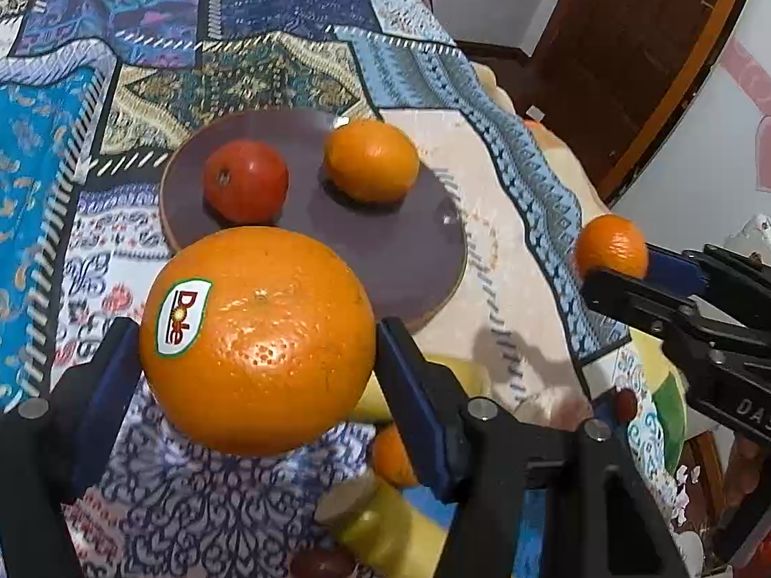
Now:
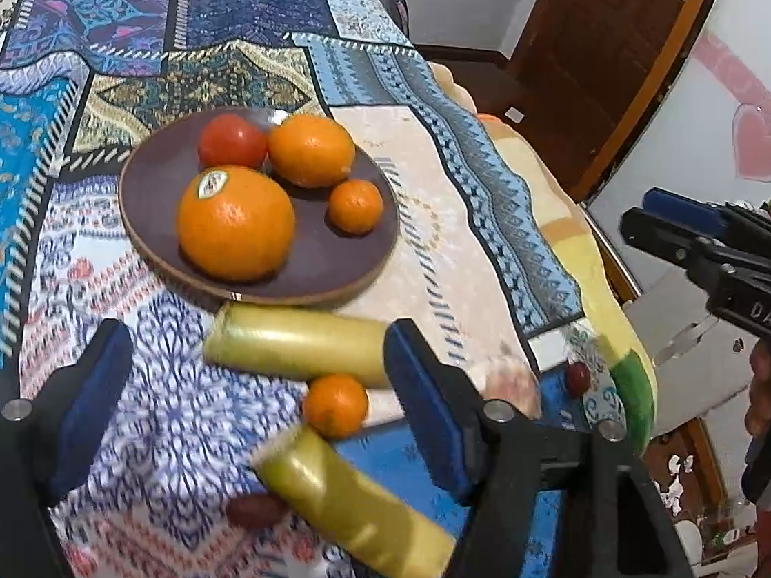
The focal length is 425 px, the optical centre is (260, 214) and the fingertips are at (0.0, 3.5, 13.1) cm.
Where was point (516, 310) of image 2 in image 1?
[571, 335]
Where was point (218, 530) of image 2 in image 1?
out of view
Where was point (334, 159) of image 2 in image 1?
[398, 171]
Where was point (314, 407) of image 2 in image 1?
[382, 453]
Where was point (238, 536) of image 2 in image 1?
out of view
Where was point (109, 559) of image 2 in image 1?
out of view
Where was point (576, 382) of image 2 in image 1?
[624, 409]
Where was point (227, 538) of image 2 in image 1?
out of view
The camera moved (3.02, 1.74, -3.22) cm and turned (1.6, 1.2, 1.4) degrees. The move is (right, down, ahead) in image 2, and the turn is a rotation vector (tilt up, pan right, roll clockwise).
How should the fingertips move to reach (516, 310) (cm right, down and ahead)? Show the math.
In image 1: (571, 335)
Lens distortion: too large to triangulate
Depth by eye: about 27.6 cm
Right of the camera: about 19.5 cm
Down from the camera: about 7.3 cm
Offset = (right, down, depth) - fingertips = (19.5, 7.3, 27.6) - (0.0, 3.5, 13.1) = (19.5, 3.8, 14.5) cm
Between the fingers? no
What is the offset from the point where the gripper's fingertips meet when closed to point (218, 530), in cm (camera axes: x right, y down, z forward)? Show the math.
In image 1: out of view, so can't triangulate
Depth by eye: about 15.9 cm
Right of the camera: about -2.0 cm
Down from the camera: about 15.0 cm
Offset = (right, down, depth) - fingertips = (-2.0, 15.0, 15.9) - (0.0, 3.5, 13.1) = (-2.0, 11.5, 2.8) cm
Between the fingers? no
